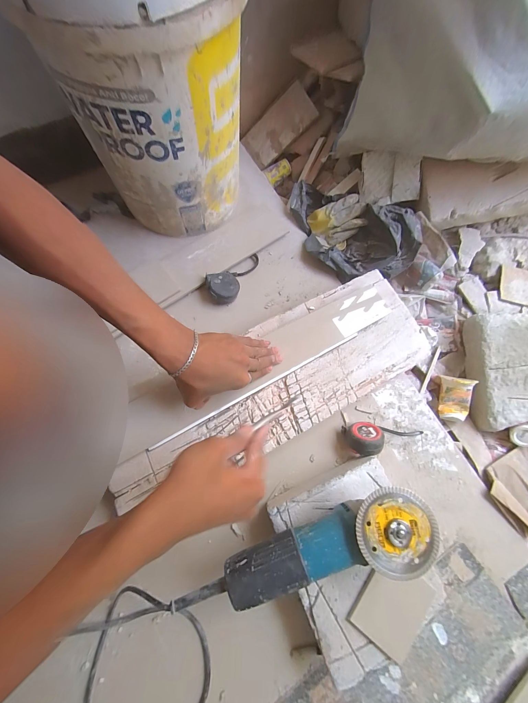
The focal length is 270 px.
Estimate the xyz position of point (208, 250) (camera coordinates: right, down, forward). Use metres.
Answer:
(-0.123, -0.223, 0.594)

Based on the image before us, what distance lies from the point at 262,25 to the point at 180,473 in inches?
32.68

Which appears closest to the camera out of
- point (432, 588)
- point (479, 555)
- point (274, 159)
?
point (432, 588)

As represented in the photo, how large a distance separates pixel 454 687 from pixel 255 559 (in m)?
0.379

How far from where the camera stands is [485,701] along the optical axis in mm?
393

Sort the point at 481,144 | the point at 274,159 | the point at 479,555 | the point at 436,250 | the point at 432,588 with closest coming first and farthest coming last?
the point at 432,588
the point at 479,555
the point at 481,144
the point at 436,250
the point at 274,159

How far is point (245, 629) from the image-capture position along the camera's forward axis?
1.393 ft

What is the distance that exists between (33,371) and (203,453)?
0.825 feet

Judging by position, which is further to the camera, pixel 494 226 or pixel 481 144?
pixel 494 226

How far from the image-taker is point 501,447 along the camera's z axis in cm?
55.2

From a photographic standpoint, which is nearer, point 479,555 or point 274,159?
point 479,555

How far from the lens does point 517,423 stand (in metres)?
0.533

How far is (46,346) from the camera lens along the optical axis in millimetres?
336

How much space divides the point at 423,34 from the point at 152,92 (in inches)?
19.24

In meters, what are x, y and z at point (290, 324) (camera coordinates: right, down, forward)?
(0.049, -0.050, 0.492)

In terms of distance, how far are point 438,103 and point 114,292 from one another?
66.9 centimetres

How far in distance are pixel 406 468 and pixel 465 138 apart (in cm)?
61.5

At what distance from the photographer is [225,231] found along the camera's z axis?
1.998 ft

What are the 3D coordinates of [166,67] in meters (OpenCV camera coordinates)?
(-0.118, -0.344, 0.325)

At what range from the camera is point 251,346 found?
421 mm

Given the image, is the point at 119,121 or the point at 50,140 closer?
the point at 119,121

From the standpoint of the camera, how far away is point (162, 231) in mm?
602

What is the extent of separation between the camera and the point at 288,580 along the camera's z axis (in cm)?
33.3
